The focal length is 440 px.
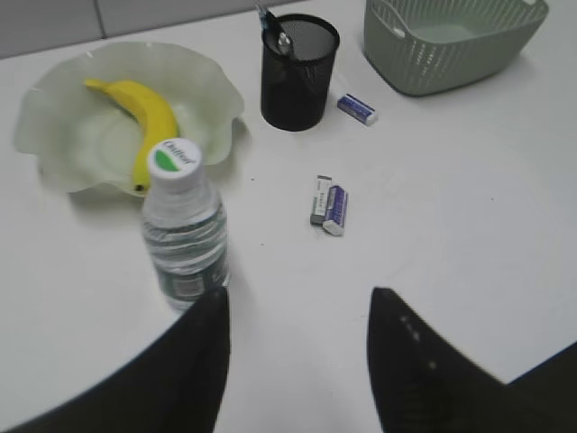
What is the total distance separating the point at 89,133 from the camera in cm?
48.6

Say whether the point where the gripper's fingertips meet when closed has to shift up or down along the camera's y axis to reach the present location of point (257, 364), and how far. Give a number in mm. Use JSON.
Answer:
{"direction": "down", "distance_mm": 98}

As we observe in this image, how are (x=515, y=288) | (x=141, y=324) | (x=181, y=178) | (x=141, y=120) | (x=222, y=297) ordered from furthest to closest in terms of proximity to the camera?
(x=141, y=120), (x=515, y=288), (x=141, y=324), (x=181, y=178), (x=222, y=297)

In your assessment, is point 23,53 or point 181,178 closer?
point 181,178

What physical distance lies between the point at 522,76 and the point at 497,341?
1.254 feet

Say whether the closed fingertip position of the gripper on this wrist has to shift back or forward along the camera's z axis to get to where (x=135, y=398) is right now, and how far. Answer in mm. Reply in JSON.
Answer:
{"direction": "back", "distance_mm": 51}

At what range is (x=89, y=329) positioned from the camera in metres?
0.365

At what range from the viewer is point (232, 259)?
41.0cm

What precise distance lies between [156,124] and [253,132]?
11.1 centimetres

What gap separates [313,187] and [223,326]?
0.364 m

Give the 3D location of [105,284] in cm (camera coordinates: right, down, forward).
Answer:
(-16.0, 7.4, 38.8)

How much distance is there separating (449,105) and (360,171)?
0.549 ft

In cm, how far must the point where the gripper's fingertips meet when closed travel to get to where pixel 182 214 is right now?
17.3

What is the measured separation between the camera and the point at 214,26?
617 mm

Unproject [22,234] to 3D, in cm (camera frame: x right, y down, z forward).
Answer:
(-24.4, 3.2, 41.0)

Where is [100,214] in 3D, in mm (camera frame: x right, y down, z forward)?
(-181, 14, 428)

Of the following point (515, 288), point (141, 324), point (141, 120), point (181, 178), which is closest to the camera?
point (181, 178)

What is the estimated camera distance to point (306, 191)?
463 mm

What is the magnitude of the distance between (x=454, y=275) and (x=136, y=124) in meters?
0.370

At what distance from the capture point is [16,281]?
1.257 feet

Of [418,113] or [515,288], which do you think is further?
[418,113]

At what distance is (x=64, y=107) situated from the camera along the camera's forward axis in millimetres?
470

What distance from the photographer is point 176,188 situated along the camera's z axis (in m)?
0.259

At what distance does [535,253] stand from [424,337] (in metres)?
0.411

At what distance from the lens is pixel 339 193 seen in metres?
0.444

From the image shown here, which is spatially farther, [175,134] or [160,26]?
[160,26]

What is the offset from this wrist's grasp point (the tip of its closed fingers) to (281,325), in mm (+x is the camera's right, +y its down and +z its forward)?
(-9, 72, 259)
